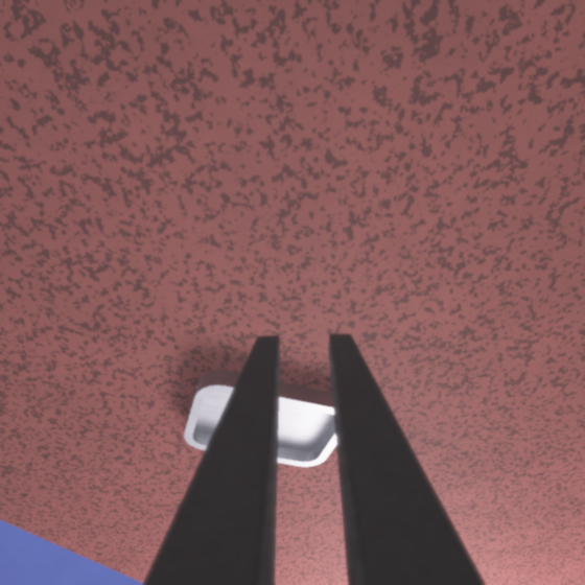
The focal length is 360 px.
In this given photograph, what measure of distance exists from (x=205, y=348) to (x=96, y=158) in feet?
0.333

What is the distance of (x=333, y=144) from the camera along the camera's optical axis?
13.4cm

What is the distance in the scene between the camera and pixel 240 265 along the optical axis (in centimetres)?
16.3

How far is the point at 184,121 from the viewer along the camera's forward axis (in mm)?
128

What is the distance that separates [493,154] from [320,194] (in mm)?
67

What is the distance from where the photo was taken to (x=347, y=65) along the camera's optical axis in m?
0.120

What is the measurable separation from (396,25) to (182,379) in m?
0.188

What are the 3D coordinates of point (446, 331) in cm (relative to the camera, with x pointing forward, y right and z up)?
(18.8, 8.0, -2.0)

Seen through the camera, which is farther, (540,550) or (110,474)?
(540,550)

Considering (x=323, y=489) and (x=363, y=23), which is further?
(x=323, y=489)

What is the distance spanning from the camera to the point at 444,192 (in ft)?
0.477

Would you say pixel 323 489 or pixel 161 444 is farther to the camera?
pixel 323 489

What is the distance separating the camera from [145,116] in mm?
127

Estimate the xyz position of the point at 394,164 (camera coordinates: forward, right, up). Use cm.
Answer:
(13.8, 3.9, 4.9)

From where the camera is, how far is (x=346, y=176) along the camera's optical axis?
14.1cm

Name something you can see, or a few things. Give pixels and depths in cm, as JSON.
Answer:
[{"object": "tray", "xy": [296, 424], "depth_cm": 22.6}]

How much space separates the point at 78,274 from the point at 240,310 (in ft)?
0.245

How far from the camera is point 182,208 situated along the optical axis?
14.7 centimetres
